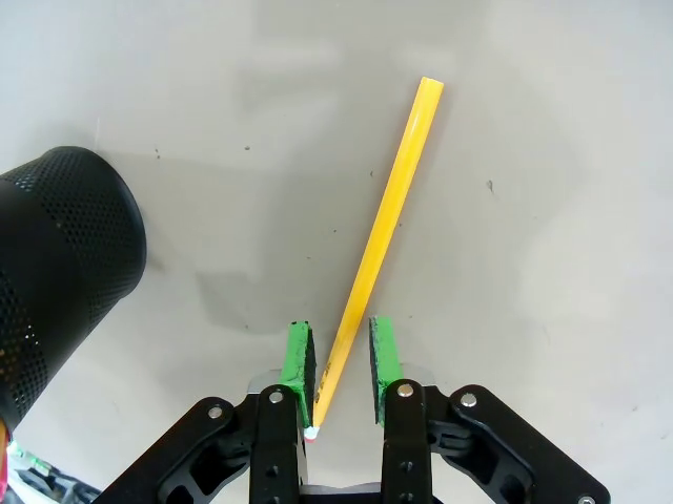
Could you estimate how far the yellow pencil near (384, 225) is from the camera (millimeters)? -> 135 mm.
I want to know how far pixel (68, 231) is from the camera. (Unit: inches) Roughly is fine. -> Looks like 4 in.
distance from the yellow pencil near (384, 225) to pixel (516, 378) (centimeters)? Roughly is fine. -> About 11 cm.
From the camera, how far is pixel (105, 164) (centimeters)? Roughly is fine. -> Somewhere near 13 cm.
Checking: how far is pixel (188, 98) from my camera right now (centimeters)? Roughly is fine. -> Its depth is about 12 cm.
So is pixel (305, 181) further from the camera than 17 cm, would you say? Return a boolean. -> False
